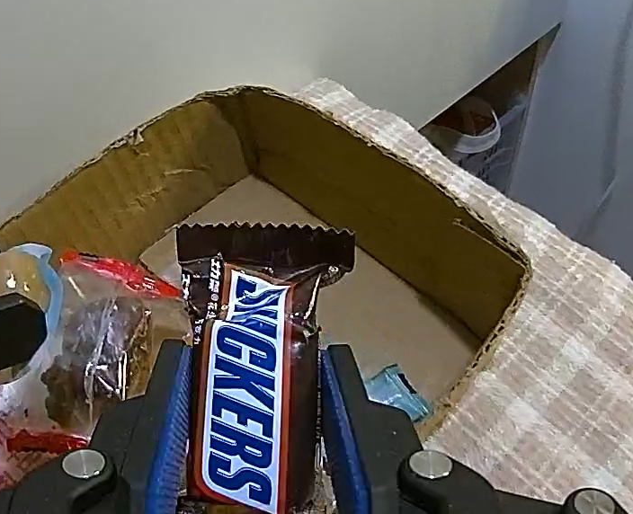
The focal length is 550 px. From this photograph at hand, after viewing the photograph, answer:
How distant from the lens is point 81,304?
0.180 m

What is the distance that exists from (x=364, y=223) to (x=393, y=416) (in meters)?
0.158

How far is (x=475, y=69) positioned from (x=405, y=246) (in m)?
0.346

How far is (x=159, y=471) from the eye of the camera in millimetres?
79

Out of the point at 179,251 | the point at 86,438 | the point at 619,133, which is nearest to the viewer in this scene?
the point at 179,251

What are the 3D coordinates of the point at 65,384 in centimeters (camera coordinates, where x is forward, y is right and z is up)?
(16.9, -8.3, -4.4)

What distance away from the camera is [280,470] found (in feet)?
0.341

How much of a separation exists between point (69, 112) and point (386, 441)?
229mm

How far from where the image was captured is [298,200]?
27.8cm

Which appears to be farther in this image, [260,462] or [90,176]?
[90,176]

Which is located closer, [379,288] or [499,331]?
[499,331]

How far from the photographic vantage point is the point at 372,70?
1.303 feet

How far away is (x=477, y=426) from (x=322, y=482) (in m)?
0.122

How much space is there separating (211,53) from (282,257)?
20.3 centimetres

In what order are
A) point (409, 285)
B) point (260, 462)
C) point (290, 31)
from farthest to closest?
point (290, 31), point (409, 285), point (260, 462)

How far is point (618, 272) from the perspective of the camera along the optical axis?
24.7 centimetres

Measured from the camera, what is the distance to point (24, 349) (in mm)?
119

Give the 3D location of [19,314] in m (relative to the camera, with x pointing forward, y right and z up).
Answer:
(0.115, -0.068, -0.014)

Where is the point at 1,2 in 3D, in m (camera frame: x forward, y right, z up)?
(0.186, -0.129, 0.106)

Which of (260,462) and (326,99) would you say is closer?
(260,462)

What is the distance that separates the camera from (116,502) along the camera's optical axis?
7.2 cm

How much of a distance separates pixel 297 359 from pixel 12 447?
0.121m

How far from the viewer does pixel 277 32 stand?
31.1 cm
